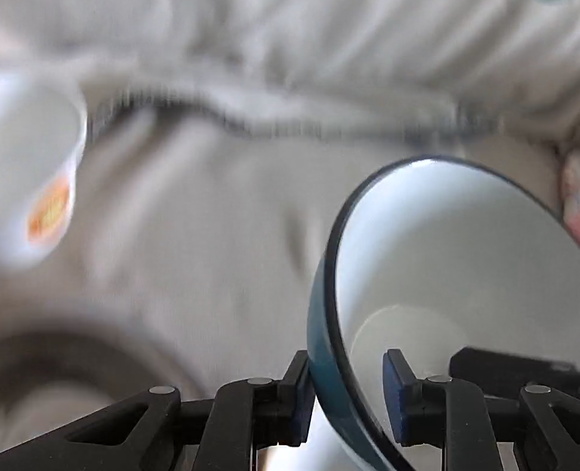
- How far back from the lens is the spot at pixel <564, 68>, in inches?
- 22.8 inches
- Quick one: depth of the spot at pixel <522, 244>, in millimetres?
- 179 millimetres
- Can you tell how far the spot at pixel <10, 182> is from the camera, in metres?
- 0.317 metres
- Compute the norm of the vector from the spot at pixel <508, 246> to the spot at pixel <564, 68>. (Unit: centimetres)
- 58.9 centimetres
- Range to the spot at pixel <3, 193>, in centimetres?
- 31.0 centimetres
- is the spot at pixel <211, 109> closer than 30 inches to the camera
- Yes
